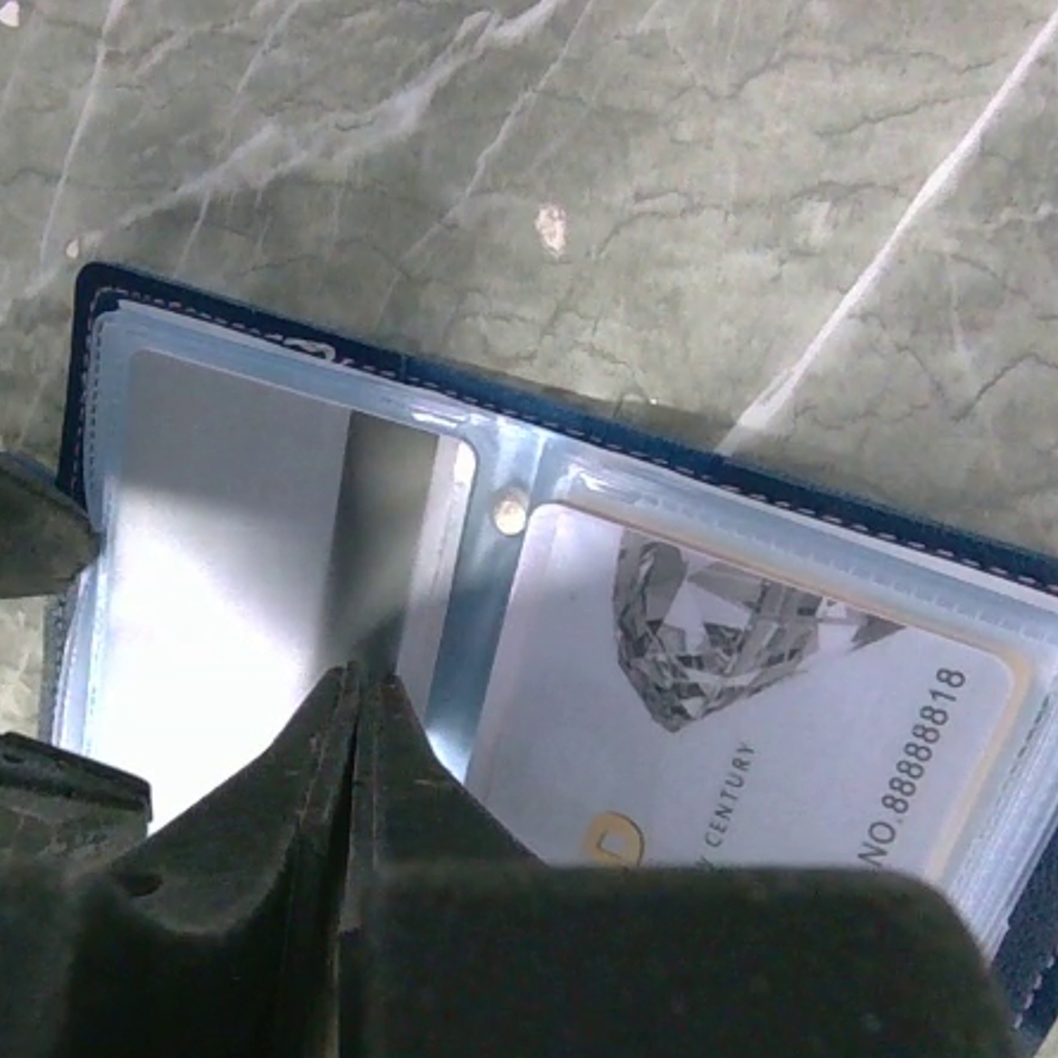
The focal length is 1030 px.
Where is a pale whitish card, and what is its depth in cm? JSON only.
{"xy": [778, 735], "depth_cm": 11.8}
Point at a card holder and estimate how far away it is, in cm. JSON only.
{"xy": [742, 674], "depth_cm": 11.8}
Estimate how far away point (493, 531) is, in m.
0.136
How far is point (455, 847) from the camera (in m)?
0.083
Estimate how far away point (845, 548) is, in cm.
11.4
